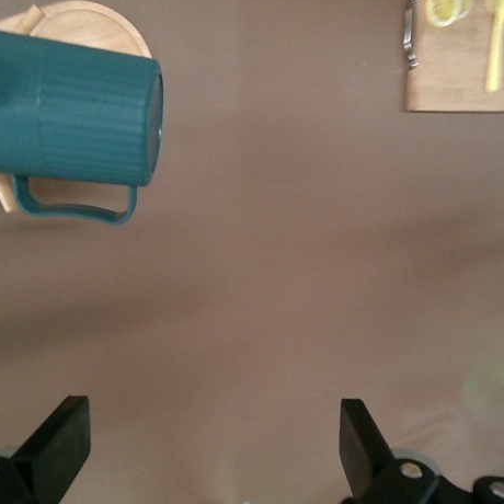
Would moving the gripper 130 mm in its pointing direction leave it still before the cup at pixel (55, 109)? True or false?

False.

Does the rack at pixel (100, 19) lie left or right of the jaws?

Left.

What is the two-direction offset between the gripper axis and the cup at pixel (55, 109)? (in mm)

Left by 91 mm, up by 129 mm.

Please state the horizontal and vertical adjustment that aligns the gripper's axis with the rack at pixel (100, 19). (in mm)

Left by 142 mm, up by 276 mm.

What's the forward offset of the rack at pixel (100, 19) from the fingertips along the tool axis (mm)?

305 mm.

